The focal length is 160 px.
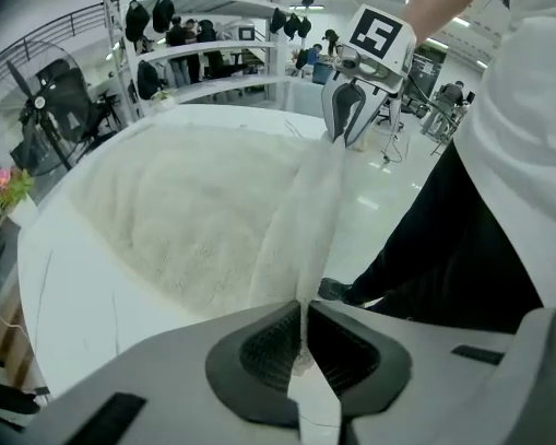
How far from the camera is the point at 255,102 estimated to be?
2252mm

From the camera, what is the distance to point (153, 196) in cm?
21.6

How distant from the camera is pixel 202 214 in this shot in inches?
7.47

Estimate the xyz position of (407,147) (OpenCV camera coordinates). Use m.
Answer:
(2.062, -1.243, 2.026)

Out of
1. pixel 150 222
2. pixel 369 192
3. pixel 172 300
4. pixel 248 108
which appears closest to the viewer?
pixel 172 300

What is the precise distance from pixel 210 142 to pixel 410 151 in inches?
112.94

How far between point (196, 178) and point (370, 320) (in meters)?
0.261

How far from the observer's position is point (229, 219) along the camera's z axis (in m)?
0.185

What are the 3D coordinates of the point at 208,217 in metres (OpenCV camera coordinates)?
(-0.081, -0.006, 0.187)

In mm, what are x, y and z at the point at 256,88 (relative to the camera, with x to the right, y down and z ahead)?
(-417, -2153, 2239)

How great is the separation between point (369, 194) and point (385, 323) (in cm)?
157.1

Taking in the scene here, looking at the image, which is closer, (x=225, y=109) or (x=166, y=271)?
(x=166, y=271)

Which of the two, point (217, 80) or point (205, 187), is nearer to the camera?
point (205, 187)

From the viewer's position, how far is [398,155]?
1828 mm

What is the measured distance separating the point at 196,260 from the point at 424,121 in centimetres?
505.2

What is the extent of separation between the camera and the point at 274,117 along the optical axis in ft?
1.246

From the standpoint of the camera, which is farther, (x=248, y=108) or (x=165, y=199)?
(x=248, y=108)

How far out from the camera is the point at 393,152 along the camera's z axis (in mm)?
1872

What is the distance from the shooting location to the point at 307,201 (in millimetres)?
171

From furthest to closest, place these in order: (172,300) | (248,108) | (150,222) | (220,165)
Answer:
(248,108), (220,165), (150,222), (172,300)

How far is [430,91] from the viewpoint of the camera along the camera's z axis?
2853 mm

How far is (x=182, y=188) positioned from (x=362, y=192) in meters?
1.498

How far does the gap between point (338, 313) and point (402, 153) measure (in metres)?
2.716
